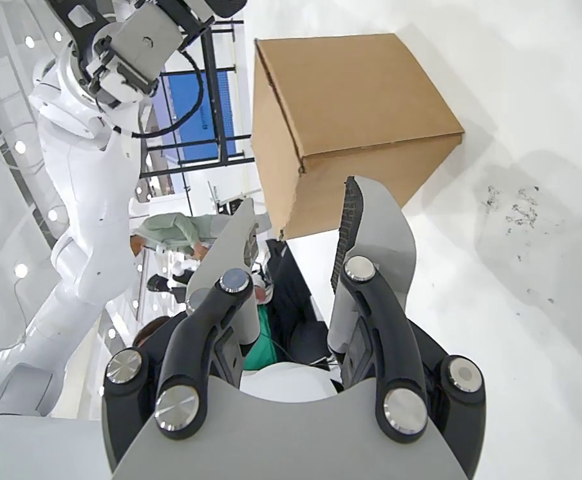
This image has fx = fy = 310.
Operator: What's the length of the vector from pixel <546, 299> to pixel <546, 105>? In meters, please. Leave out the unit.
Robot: 0.074
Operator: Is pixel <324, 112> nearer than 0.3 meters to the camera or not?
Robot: yes
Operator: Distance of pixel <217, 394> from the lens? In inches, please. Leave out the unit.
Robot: 2.6
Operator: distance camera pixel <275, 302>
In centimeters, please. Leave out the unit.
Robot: 131.7
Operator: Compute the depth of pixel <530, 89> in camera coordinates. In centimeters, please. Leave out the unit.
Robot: 10.1
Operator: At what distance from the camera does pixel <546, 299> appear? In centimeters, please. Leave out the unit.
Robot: 11.7
